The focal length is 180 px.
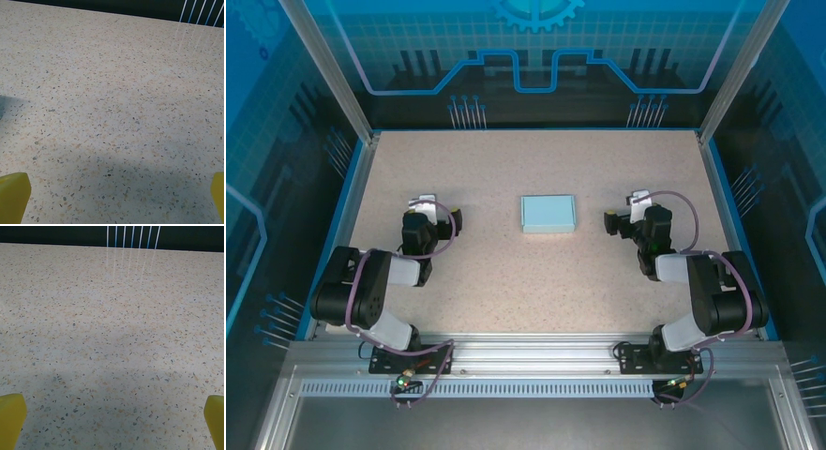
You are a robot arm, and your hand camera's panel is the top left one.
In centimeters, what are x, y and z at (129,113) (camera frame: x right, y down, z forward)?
(2.0, 0.1, 21.9)

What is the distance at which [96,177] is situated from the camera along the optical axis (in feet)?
0.554

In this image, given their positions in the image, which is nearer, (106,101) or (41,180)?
(41,180)

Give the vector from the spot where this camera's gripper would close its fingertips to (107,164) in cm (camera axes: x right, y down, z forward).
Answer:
(-0.9, 1.5, 8.5)

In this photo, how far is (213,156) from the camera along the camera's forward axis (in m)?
0.184

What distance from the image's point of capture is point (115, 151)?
0.609 feet

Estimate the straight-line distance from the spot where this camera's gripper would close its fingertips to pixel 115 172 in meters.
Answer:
0.083

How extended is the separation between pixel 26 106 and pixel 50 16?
243mm

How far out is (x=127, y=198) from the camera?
0.516 ft

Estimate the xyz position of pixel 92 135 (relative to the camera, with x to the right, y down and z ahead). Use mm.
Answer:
(-21, 25, 198)

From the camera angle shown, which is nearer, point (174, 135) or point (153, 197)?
point (153, 197)

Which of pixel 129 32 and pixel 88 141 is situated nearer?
pixel 88 141

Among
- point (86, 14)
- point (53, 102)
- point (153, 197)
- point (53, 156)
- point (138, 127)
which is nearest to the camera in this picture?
point (153, 197)

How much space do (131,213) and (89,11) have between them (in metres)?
0.392

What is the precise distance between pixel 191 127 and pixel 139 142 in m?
0.065

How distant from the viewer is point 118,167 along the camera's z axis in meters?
0.175

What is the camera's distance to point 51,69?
266 mm

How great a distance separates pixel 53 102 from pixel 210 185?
0.191 metres

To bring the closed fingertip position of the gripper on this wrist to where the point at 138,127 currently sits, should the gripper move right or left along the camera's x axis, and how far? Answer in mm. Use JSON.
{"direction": "right", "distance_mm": 26}

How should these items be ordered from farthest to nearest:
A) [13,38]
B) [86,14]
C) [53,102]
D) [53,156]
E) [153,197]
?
[86,14] > [13,38] > [53,102] > [53,156] > [153,197]

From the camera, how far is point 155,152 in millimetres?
186

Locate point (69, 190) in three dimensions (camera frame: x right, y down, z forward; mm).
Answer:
(-38, 69, 161)

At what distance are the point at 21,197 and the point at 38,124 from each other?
126 mm

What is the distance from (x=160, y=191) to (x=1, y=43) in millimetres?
328

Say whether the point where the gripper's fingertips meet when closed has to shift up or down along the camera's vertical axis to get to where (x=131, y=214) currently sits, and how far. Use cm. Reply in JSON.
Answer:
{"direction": "down", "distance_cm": 5.0}

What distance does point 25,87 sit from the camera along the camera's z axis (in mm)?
242

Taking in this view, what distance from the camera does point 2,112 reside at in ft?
0.704
